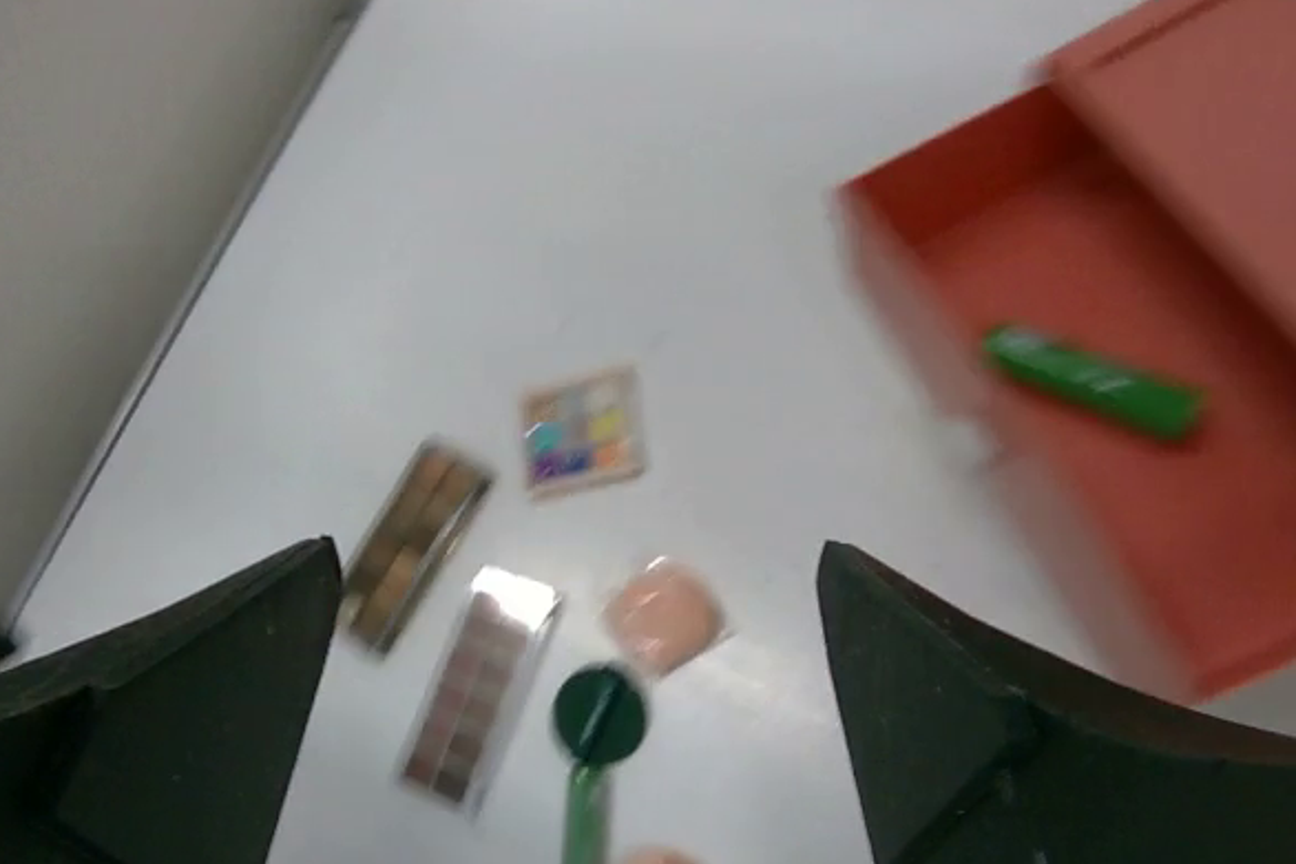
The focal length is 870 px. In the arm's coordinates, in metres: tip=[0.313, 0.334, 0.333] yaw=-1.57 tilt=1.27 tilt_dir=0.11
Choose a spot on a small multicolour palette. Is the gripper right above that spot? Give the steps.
Small multicolour palette: pixel (580, 423)
Spot straight below the gripper: (811, 715)
Offset right in the image ~ -0.123 m
Offset up in the image ~ 0.172 m
Image right, in the arm's axes = (cos(yaw), sin(yaw)) = (cos(-1.57), sin(-1.57)) = (0.001, -1.000)
Image up, in the arm's axes = (-sin(yaw), cos(yaw)) = (1.000, 0.001)
Move = offset right * image right + offset up * image up = -0.123 * (0.001, -1.000) + 0.172 * (1.000, 0.001) = (0.172, 0.123) m
New position = tip + move = (0.313, 0.334) + (0.172, 0.123) = (0.485, 0.457) m
Distance to move = sqrt(0.172**2 + 0.123**2) = 0.211 m
Lined up (within 0.02 m)? 0.211 >= 0.02, so no
